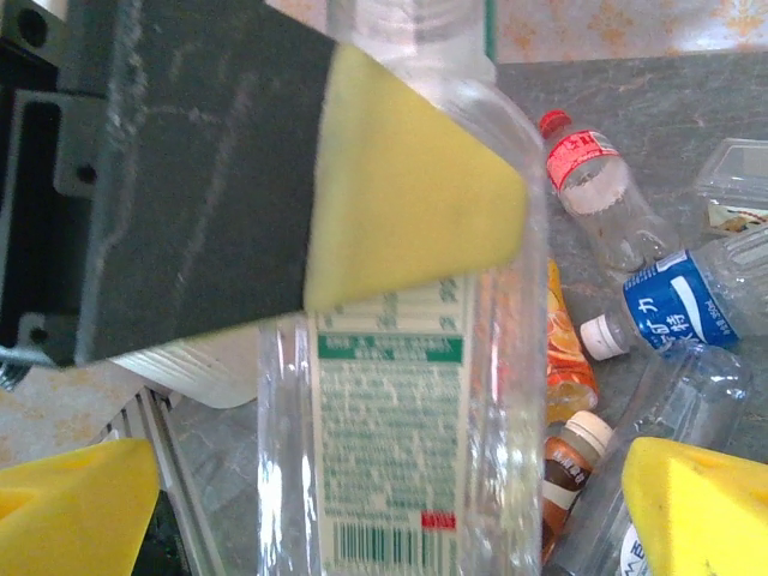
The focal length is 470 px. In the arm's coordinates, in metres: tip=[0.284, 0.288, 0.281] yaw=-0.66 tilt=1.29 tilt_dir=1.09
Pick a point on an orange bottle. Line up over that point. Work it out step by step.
Orange bottle: at (574, 450)
Going straight down, the gripper lands at: (390, 460)
Gap right in the picture ≈ 0.000 m
Gap up in the picture ≈ 0.094 m
Picture right, in the arm's axes = (cos(yaw), sin(yaw)) = (cos(-0.66), sin(-0.66)) = (0.790, -0.613)
Picture up, in the arm's axes = (-sin(yaw), cos(yaw)) = (0.613, 0.790)
Move = gap right × picture right + gap up × picture up = 0.000 × (0.790, -0.613) + 0.094 × (0.613, 0.790) = (0.058, 0.074) m
Target = tip + move = (0.284, 0.288) + (0.058, 0.074) = (0.342, 0.362) m
Distance to move = √(0.058² + 0.074²) = 0.094 m
Lined up to begin with (within 0.02 m)? 0.094 ≥ 0.02, so no
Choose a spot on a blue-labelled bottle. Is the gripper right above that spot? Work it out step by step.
Blue-labelled bottle: at (705, 294)
Going straight down, the gripper lands at: (390, 460)
Gap right in the picture ≈ 0.106 m
Gap up in the picture ≈ 0.156 m
Picture right, in the arm's axes = (cos(yaw), sin(yaw)) = (cos(-0.66), sin(-0.66)) = (0.790, -0.613)
Picture up, in the arm's axes = (-sin(yaw), cos(yaw)) = (0.613, 0.790)
Move = gap right × picture right + gap up × picture up = 0.106 × (0.790, -0.613) + 0.156 × (0.613, 0.790) = (0.179, 0.058) m
Target = tip + move = (0.284, 0.288) + (0.179, 0.058) = (0.463, 0.346) m
Distance to move = √(0.179² + 0.058²) = 0.188 m
Lined up (within 0.02 m)? 0.188 ≥ 0.02, so no
